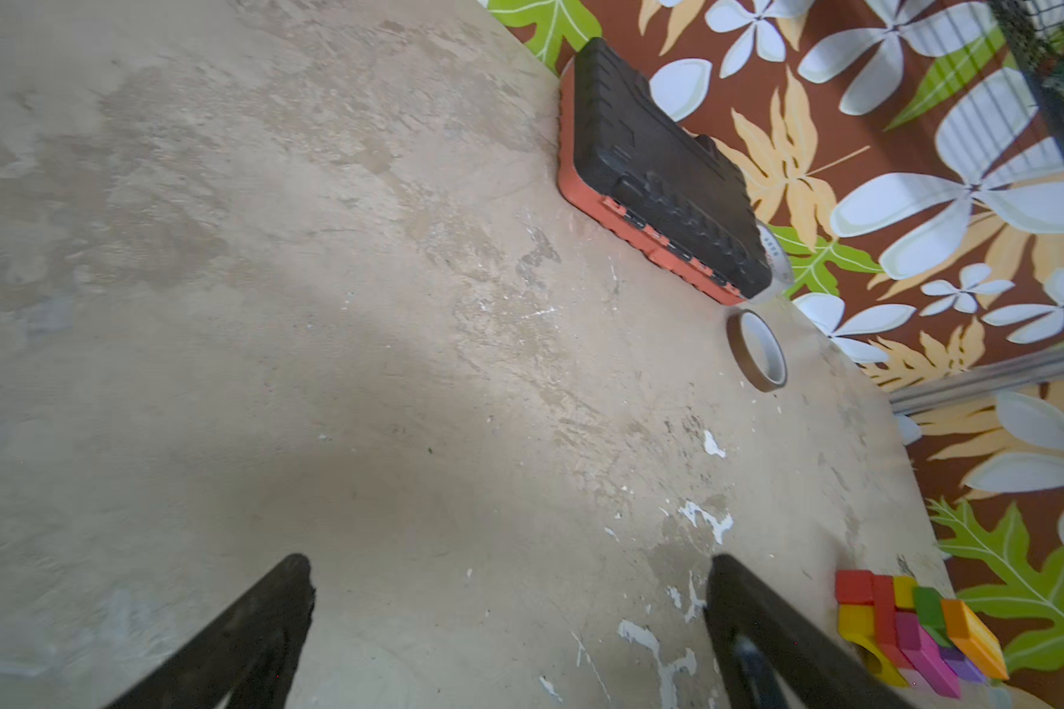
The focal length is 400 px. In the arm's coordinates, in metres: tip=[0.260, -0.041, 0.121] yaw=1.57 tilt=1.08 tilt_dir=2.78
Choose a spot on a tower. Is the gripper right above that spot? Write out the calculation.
Tower: at (912, 631)
Spot straight below the gripper: (364, 587)
Gap right in the image ≈ 0.438 m
Gap up in the image ≈ -0.033 m
Image right, in the arm's axes = (cos(yaw), sin(yaw)) = (cos(1.57), sin(1.57)) = (0.001, 1.000)
Image up, in the arm's axes = (-sin(yaw), cos(yaw)) = (-1.000, 0.001)
Move = gap right * image right + gap up * image up = 0.438 * (0.001, 1.000) + (-0.033) * (-1.000, 0.001) = (0.033, 0.438) m
Goal = tip + move = (0.260, -0.041) + (0.033, 0.438) = (0.293, 0.397) m
Distance to move = sqrt(0.033^2 + 0.438^2) = 0.439 m
Lined up (within 0.02 m)? 0.439 >= 0.02, so no
